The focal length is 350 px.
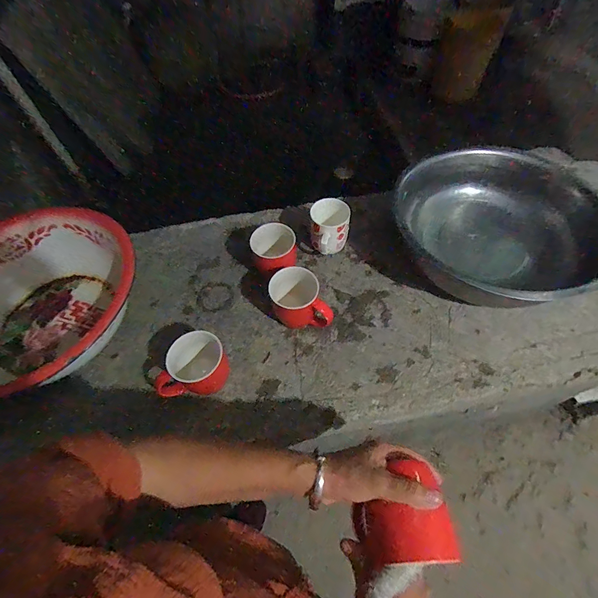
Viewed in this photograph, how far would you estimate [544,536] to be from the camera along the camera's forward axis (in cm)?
103.8

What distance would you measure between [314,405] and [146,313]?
1.172ft

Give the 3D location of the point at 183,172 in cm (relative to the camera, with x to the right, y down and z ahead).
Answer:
(-22.6, -24.7, 67.7)

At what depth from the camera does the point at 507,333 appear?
1.904 ft

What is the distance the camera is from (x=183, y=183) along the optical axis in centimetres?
69.3

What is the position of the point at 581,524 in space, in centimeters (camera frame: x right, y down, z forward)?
(84.2, 67.1, 103.2)

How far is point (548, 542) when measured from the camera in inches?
40.63

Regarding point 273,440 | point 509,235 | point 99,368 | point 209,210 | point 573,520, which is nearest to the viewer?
point 273,440

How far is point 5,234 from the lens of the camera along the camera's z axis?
2.099 feet

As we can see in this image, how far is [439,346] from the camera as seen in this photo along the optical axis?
57.2cm

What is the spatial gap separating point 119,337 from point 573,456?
4.439 feet

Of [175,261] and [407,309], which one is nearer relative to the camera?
[407,309]

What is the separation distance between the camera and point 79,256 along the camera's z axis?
0.78m

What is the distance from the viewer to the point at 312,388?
0.55 meters

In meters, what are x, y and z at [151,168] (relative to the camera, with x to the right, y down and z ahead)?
(-0.270, -0.239, 0.635)

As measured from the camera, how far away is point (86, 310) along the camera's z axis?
2.181 ft

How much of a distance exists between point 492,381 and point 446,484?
751mm

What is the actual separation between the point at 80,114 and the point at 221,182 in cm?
31.0

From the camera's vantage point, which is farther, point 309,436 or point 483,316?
point 483,316

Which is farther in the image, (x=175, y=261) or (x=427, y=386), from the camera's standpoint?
(x=175, y=261)

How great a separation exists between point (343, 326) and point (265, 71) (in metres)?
0.50

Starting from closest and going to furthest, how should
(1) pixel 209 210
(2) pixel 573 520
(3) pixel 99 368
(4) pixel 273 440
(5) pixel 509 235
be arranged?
(4) pixel 273 440 → (3) pixel 99 368 → (5) pixel 509 235 → (1) pixel 209 210 → (2) pixel 573 520

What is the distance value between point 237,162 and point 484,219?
50.7 centimetres
